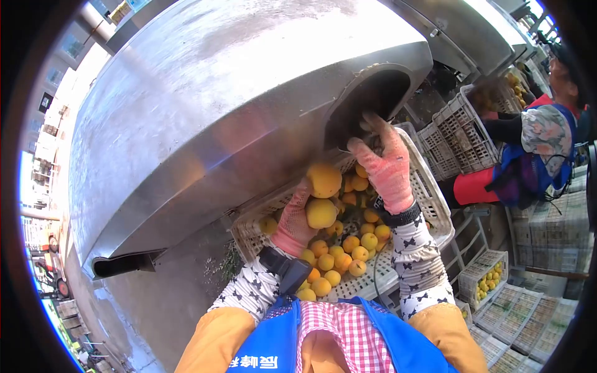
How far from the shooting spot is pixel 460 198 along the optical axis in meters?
0.74

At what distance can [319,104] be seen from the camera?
19.8 cm

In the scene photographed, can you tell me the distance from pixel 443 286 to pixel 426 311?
7.3cm

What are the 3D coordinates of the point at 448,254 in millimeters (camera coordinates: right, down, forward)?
(1197, 567, 1291)

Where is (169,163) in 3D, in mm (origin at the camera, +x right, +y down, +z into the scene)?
(-160, -29, 169)

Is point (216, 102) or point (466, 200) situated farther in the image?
point (466, 200)

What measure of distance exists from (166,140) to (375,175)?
279 mm

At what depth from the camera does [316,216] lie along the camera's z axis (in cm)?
33.4

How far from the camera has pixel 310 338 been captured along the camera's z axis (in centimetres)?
18.2

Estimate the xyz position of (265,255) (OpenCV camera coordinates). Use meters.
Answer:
(-0.084, 0.118, 0.323)

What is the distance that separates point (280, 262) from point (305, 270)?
48 millimetres

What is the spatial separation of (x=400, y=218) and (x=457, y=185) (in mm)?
751

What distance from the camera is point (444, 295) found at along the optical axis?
0.22m

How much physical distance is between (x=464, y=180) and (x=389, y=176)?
30.37 inches

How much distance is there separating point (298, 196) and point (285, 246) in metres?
0.09

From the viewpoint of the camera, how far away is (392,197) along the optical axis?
269 mm

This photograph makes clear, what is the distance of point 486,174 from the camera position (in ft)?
1.83

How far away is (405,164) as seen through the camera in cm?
25.5

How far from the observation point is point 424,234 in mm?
275
